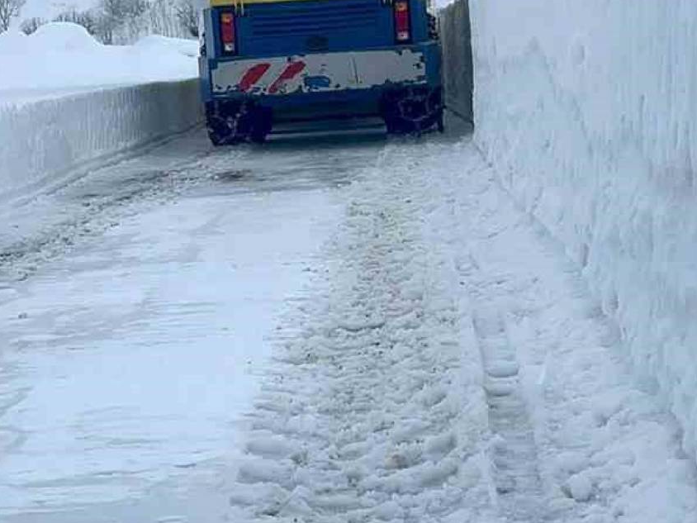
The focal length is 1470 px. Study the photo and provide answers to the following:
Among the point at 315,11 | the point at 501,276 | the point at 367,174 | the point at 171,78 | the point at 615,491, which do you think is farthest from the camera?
the point at 171,78

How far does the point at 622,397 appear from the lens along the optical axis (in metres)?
4.91

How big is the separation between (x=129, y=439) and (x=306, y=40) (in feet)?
39.4

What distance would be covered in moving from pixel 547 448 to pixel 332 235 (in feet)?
16.0

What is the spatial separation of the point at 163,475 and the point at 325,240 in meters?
4.66

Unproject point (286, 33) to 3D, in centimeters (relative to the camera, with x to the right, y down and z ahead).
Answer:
(-71, -259, 1668)

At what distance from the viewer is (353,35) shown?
54.4 feet

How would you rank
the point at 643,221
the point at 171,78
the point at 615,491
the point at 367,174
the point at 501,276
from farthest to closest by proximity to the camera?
1. the point at 171,78
2. the point at 367,174
3. the point at 501,276
4. the point at 643,221
5. the point at 615,491

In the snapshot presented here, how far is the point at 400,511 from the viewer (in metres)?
4.26

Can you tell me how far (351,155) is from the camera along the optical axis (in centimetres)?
1563

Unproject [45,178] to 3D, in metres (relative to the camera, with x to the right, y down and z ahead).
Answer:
(-3.01, -0.83, 14.64)

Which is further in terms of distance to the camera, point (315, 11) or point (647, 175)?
point (315, 11)

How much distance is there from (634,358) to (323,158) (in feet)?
35.3

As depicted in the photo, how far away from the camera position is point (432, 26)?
17.6m

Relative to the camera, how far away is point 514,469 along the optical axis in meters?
4.57

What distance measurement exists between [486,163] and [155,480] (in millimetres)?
8388

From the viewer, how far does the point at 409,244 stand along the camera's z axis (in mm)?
8816

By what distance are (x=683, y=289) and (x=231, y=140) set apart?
1399 cm

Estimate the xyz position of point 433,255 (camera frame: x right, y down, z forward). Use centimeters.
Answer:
(48, -3, 829)

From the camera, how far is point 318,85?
1637 centimetres

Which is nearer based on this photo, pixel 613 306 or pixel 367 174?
pixel 613 306

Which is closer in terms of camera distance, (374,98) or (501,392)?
(501,392)

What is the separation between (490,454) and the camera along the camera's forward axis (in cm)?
465
